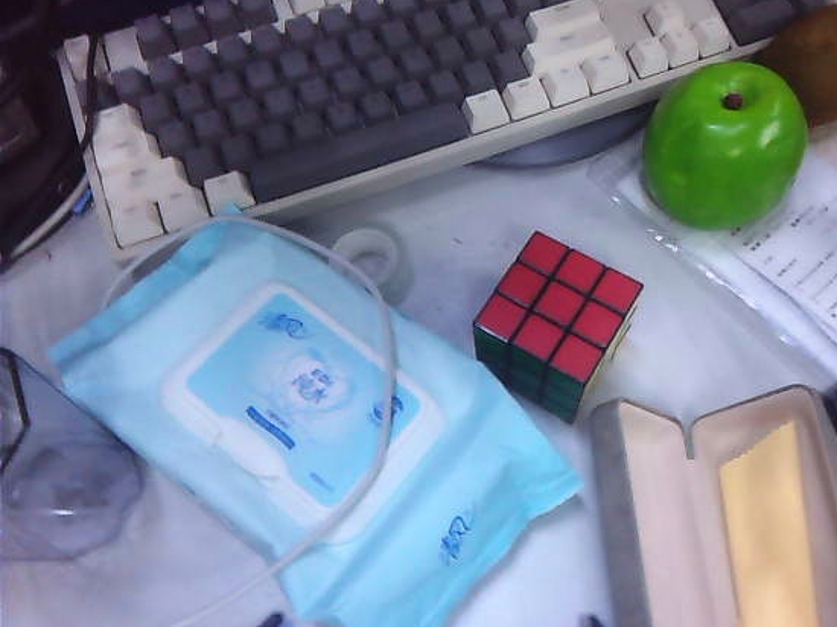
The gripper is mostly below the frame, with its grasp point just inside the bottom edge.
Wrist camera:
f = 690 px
how far forward along the approach axis is the keyboard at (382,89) relative to the finger tips
0.332 m.
How far left or right should I steer the arm to line up with the keyboard?
0.058 m to the left.
If I'm the end effector, what's the offset to the kiwi from my fingertips?
0.174 m to the right, 0.037 m up, 0.318 m forward.
